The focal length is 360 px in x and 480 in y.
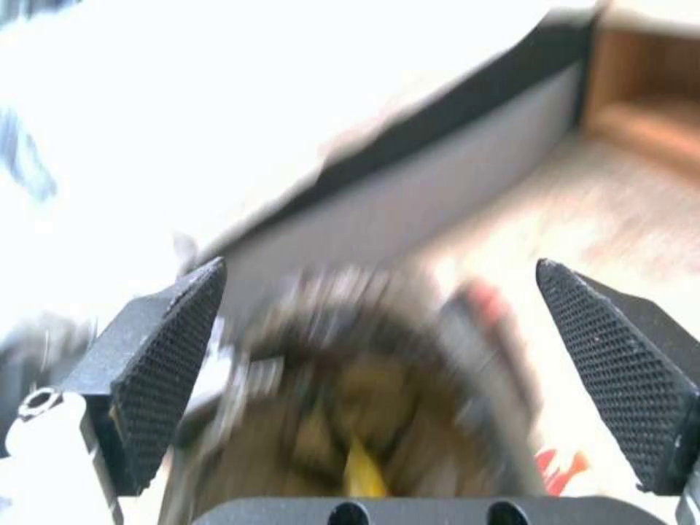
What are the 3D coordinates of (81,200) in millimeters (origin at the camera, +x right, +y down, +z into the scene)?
(-376, -63, 489)

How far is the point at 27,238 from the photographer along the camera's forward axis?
1.543 feet

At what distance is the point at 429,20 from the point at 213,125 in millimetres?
409

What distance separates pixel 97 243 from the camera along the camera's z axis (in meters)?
0.509

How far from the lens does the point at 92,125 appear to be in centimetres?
48.4

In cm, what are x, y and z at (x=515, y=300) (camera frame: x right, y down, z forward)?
(37.6, 6.7, 81.9)

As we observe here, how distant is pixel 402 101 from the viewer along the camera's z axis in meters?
0.687

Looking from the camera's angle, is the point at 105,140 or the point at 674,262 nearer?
the point at 105,140

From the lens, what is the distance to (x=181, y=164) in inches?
21.24

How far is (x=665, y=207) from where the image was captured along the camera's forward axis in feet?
2.806

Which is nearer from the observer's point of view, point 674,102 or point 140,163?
point 140,163

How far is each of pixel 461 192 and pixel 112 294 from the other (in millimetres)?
794

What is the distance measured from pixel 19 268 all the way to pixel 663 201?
1.281m

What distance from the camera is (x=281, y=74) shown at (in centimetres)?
57.2

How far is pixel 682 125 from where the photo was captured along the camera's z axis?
0.927 meters

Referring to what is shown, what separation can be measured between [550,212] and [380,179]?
0.494 meters
